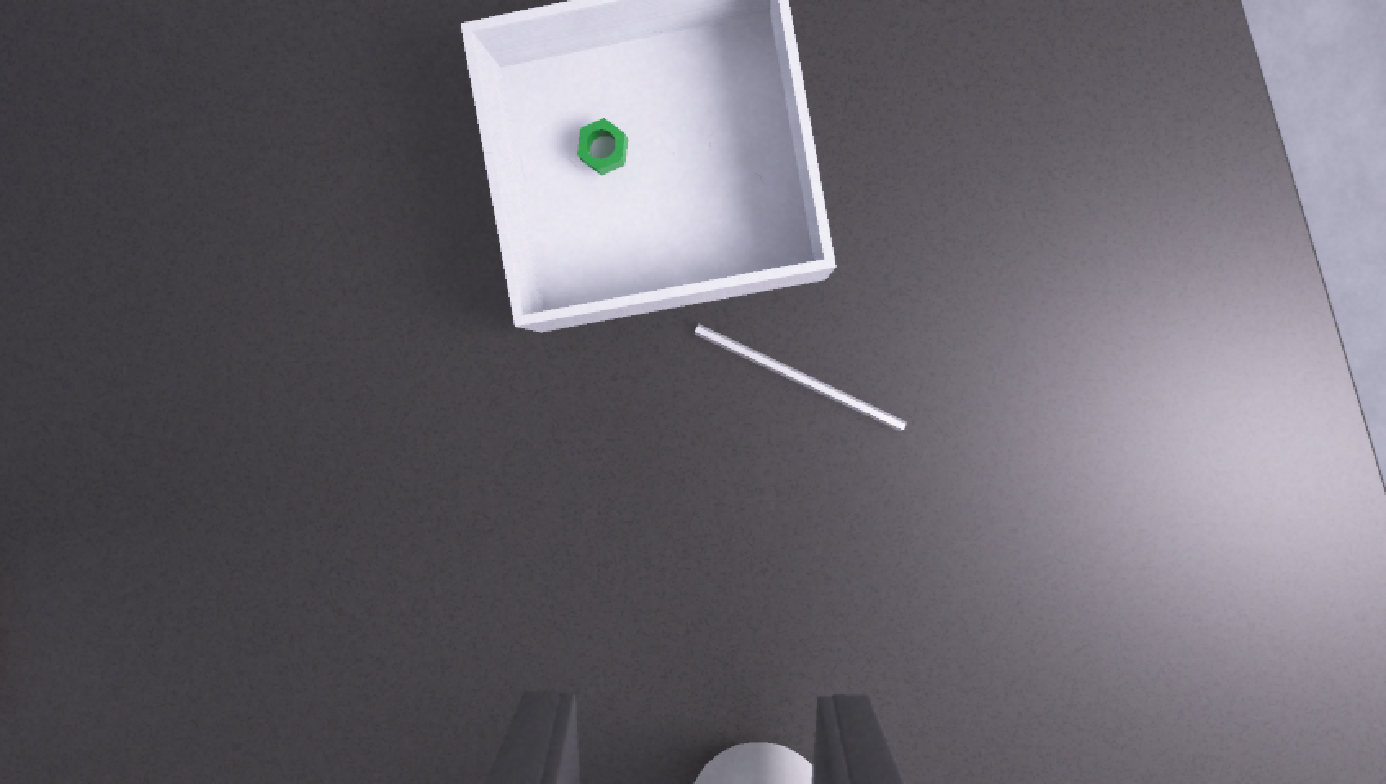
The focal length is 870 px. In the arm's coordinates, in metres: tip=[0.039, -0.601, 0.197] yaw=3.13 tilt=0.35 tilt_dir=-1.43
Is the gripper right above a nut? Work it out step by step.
Nut: pixel (597, 133)
Where the gripper would land: (726, 515)
Error right in the image ≈ -0.048 m
Error up in the image ≈ 0.135 m
Image right, in the arm's axes = (cos(yaw), sin(yaw)) = (cos(3.13), sin(3.13)) = (-1.000, 0.012)
Image up, in the arm's axes = (-sin(yaw), cos(yaw)) = (-0.012, -1.000)
Move = error right × image right + error up × image up = -0.048 × (-1.000, 0.012) + 0.135 × (-0.012, -1.000) = (0.046, -0.136) m
Goal = tip + move = (0.039, -0.601) + (0.046, -0.136) = (0.085, -0.737) m
Distance to move = √(0.046² + (-0.136)²) = 0.144 m
Lined up (within 0.02 m)? 0.144 ≥ 0.02, so no
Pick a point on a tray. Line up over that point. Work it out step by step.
Tray: pixel (682, 169)
Where the gripper would land: (726, 515)
Error right in the image ≈ -0.017 m
Error up in the image ≈ 0.124 m
Image right, in the arm's axes = (cos(yaw), sin(yaw)) = (cos(3.13), sin(3.13)) = (-1.000, 0.012)
Image up, in the arm's axes = (-sin(yaw), cos(yaw)) = (-0.012, -1.000)
Move = error right × image right + error up × image up = -0.017 × (-1.000, 0.012) + 0.124 × (-0.012, -1.000) = (0.016, -0.124) m
Goal = tip + move = (0.039, -0.601) + (0.016, -0.124) = (0.055, -0.725) m
Distance to move = √(0.016² + (-0.124)²) = 0.125 m
Lined up to begin with (within 0.02 m)? 0.125 ≥ 0.02, so no
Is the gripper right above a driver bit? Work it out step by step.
Driver bit: pixel (800, 378)
Where the gripper would land: (726, 515)
Error right in the image ≈ 0.025 m
Error up in the image ≈ 0.049 m
Image right, in the arm's axes = (cos(yaw), sin(yaw)) = (cos(3.13), sin(3.13)) = (-1.000, 0.012)
Image up, in the arm's axes = (-sin(yaw), cos(yaw)) = (-0.012, -1.000)
Move = error right × image right + error up × image up = 0.025 × (-1.000, 0.012) + 0.049 × (-0.012, -1.000) = (-0.026, -0.049) m
Goal = tip + move = (0.039, -0.601) + (-0.026, -0.049) = (0.013, -0.650) m
Distance to move = √((-0.026)² + (-0.049)²) = 0.055 m
Lined up (within 0.02 m)? 0.055 ≥ 0.02, so no
